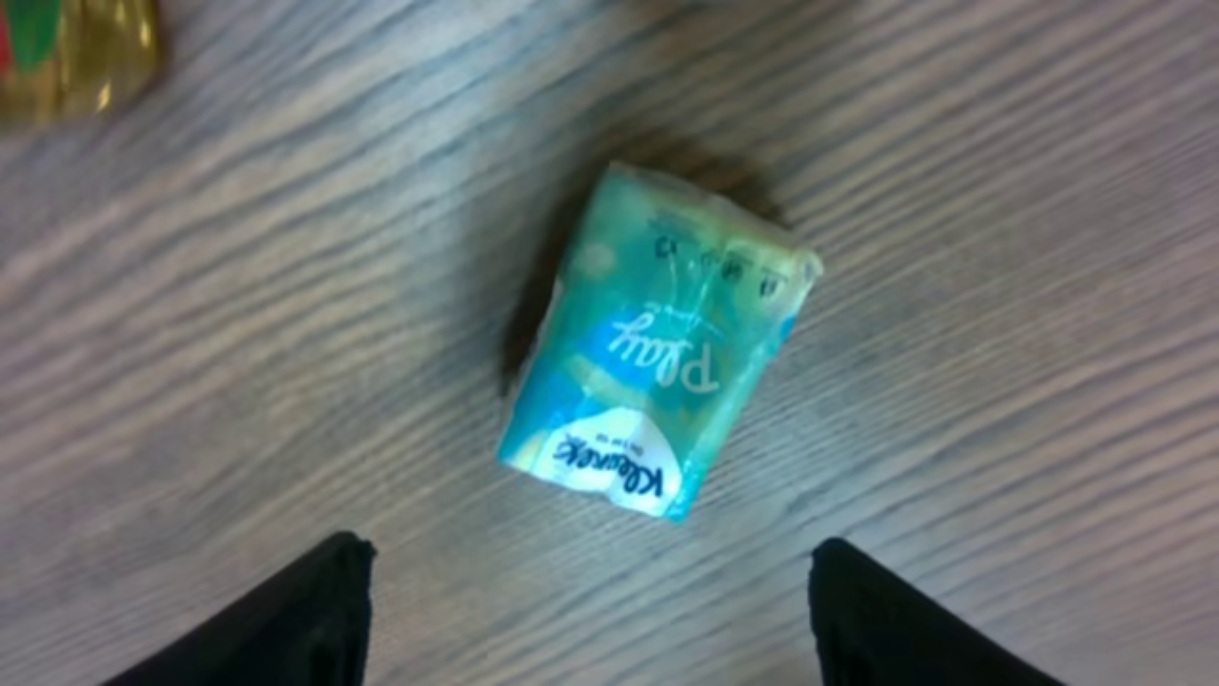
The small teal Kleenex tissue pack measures 49 mm across.
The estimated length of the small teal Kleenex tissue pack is 75 mm.
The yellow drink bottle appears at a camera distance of 131 mm.
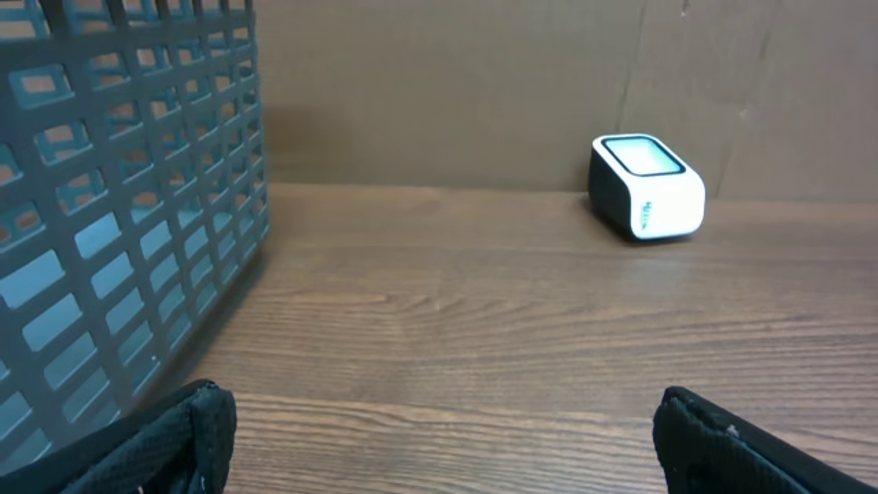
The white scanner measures 125 mm across.
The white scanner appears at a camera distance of 459 mm.
